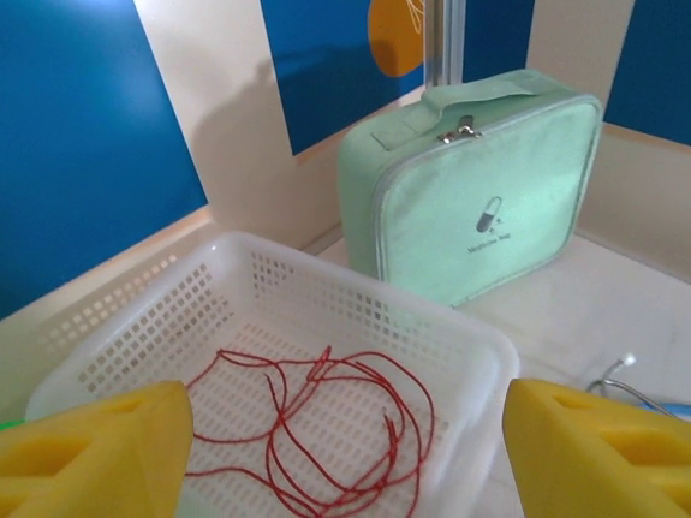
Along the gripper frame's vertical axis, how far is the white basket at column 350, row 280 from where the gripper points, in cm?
Down by 16.9 centimetres
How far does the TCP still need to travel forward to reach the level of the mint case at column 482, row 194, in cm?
34.2 centimetres
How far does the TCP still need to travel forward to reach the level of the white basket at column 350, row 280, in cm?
31.9 centimetres
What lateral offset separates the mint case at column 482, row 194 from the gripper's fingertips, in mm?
Right by 130 millimetres
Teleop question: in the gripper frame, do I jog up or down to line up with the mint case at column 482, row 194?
Down
